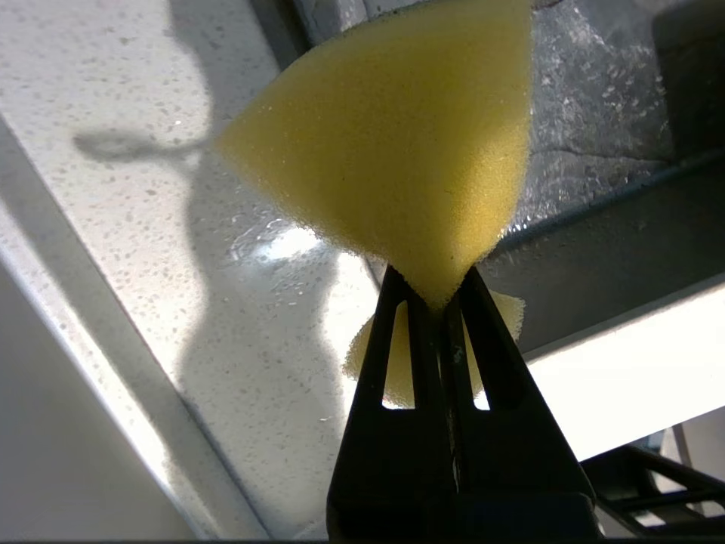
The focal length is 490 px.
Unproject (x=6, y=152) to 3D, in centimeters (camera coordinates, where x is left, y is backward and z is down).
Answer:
(19.5, -28.0, -6.6)

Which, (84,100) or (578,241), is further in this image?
(578,241)

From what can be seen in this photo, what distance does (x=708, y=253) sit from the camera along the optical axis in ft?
1.195

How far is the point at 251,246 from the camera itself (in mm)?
313

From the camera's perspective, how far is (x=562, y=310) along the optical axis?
380 millimetres

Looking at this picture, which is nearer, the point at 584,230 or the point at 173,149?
the point at 173,149

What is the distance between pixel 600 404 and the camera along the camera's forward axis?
350 mm

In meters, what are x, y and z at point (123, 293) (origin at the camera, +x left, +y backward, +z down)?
(0.152, -0.321, 0.014)

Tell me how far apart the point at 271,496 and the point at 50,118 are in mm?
291

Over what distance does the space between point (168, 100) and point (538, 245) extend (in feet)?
1.239

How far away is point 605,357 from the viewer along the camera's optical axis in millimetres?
340

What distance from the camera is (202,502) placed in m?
0.318

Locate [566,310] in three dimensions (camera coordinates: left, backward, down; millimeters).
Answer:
(-163, -379, 30)

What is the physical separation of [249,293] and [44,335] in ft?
0.379

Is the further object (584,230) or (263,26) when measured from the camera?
(584,230)

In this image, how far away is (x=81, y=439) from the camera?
30.1 centimetres

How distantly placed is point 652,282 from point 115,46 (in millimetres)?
392

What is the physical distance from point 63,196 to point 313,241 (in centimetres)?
15.0

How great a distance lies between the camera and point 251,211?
1.006 feet

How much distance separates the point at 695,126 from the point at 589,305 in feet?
0.940

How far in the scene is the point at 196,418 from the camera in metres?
0.349
